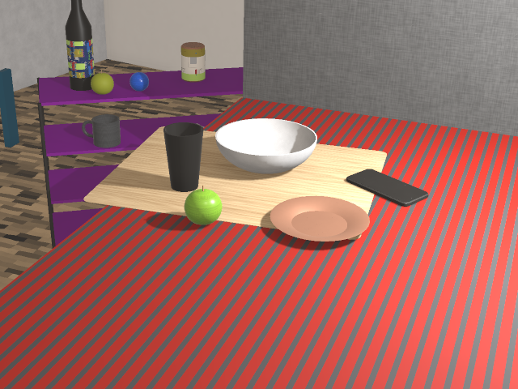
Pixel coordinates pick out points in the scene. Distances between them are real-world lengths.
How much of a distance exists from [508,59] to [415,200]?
493mm

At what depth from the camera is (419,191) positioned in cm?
147.1

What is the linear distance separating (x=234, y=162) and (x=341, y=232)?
0.29 metres

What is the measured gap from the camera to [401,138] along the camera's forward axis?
1.73m

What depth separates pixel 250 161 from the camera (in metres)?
1.49

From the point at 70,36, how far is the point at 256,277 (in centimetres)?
141.0

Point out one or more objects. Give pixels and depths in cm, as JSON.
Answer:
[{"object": "phone", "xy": [388, 187], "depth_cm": 148.4}, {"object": "plate", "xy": [320, 218], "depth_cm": 137.5}]

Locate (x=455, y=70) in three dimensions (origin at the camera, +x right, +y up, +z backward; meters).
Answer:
(0.432, 0.272, -1.787)

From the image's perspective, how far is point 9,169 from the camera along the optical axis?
3.85 metres

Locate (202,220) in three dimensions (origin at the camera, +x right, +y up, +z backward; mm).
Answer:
(-92, -43, -1328)

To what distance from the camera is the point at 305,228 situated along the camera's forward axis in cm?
134.2

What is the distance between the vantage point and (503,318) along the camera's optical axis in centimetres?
112.1

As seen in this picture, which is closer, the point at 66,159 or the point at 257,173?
the point at 257,173

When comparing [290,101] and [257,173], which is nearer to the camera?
[257,173]

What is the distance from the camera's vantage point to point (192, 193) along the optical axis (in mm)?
1339

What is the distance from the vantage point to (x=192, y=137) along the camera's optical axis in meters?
1.42

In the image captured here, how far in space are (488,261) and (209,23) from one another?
3984 mm

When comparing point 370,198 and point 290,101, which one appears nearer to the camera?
point 370,198
